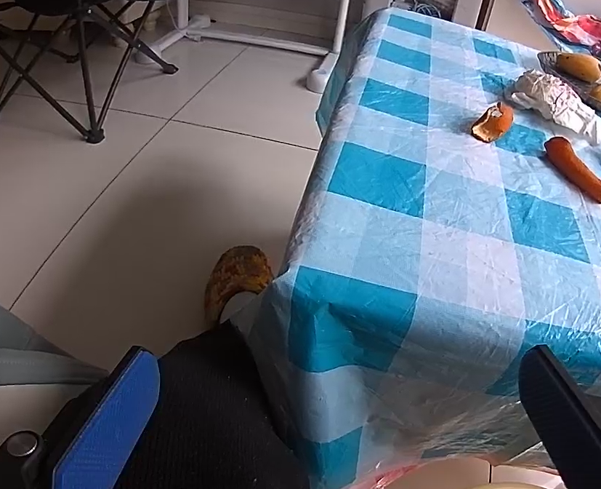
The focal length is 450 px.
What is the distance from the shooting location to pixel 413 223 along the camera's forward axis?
0.774 feet

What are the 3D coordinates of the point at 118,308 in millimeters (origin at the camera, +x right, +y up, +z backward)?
(-297, -104, -682)

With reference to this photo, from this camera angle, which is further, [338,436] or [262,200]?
[262,200]

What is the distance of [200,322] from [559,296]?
568mm

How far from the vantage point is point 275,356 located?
22.9 centimetres

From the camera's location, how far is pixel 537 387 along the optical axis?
9.6 centimetres

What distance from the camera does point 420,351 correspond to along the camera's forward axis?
0.20m

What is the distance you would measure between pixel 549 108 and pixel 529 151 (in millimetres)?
72

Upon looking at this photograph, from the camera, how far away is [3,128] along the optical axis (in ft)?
3.29

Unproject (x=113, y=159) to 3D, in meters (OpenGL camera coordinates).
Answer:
(-0.428, 0.188, -0.947)

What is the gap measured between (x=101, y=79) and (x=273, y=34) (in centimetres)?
64.4

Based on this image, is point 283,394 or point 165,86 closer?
point 283,394

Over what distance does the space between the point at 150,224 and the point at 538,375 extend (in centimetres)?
80.7

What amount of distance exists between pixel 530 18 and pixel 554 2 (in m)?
0.10

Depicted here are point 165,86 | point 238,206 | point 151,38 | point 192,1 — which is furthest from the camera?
point 192,1

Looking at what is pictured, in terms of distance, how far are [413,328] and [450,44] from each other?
0.41m

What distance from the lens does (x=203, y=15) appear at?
5.135 ft

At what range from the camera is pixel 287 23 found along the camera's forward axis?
1529 mm

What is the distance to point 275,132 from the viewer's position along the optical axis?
1.08 m

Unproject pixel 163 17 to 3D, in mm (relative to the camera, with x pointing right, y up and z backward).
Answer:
(-528, 837, -1472)

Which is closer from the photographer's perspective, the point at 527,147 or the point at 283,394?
the point at 283,394

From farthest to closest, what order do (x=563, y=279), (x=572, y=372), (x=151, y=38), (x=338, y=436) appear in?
1. (x=151, y=38)
2. (x=338, y=436)
3. (x=563, y=279)
4. (x=572, y=372)

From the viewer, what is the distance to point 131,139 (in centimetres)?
100.5
